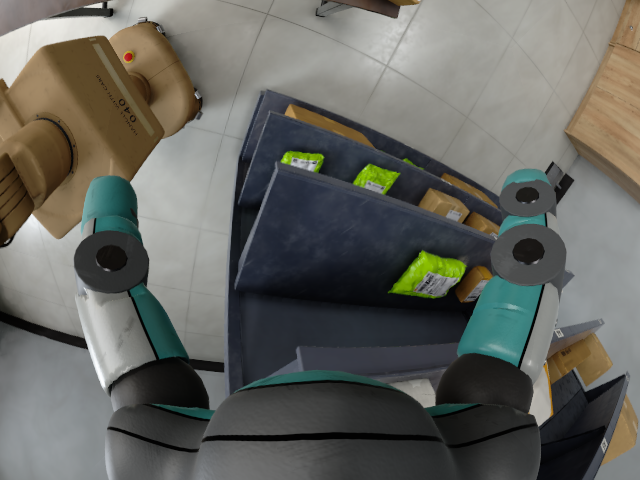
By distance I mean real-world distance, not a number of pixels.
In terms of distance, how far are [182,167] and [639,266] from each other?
10.339 feet

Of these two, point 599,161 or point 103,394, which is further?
point 103,394

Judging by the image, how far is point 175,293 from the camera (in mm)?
1881

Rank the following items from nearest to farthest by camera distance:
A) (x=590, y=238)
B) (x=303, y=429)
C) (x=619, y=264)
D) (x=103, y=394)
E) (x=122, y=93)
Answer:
(x=303, y=429)
(x=122, y=93)
(x=619, y=264)
(x=590, y=238)
(x=103, y=394)

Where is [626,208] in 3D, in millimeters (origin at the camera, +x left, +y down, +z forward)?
(-2424, -249, 1279)

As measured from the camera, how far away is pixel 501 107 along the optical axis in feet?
4.479

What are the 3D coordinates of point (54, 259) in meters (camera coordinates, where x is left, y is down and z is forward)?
(1.945, 0.143, 1.425)

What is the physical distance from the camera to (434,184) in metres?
1.043

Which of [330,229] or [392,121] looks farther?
[392,121]

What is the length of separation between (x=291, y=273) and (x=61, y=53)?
719 millimetres

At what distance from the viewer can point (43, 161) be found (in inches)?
11.99

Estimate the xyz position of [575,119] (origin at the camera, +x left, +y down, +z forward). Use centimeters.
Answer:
(-201.2, -94.9, 143.8)

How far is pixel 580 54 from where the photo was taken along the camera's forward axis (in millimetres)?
1095

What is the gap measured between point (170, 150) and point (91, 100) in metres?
0.898

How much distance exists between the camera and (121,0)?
675mm

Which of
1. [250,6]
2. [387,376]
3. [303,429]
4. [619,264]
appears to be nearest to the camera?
[303,429]

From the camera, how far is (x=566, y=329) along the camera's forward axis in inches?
23.45

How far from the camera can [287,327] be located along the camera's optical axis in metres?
0.660

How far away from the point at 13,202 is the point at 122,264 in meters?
0.460

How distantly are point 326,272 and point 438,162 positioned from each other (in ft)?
3.520

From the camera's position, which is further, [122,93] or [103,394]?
[103,394]

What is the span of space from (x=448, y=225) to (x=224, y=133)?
1072 millimetres

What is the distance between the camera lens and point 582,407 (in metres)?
0.838
